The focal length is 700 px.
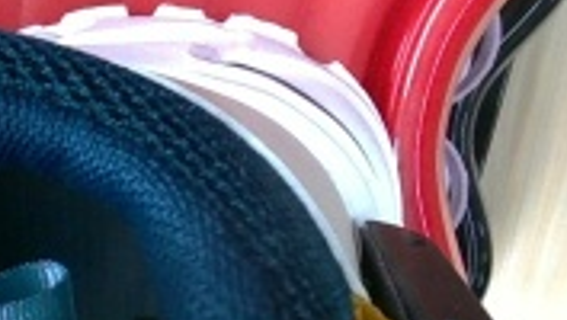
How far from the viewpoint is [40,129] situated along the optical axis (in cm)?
7.2

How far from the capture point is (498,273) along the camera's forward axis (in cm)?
44.8

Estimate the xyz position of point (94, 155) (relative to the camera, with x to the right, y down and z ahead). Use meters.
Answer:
(-0.020, 0.000, 0.073)

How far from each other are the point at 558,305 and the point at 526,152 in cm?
9.9

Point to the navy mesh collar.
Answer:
(229, 270)

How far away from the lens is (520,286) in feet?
1.46

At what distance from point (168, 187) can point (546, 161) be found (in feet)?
1.33

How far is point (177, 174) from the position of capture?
0.07 m

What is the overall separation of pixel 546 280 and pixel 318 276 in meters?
0.41

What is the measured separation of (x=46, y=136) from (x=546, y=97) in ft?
1.34

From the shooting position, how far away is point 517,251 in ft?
1.46

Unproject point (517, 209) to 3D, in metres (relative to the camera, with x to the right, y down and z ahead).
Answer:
(0.145, 0.032, 0.444)

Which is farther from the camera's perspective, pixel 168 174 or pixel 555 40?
pixel 555 40

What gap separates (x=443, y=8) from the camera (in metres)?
0.14

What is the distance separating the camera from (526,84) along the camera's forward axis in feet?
1.44

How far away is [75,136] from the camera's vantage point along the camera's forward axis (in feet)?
0.24
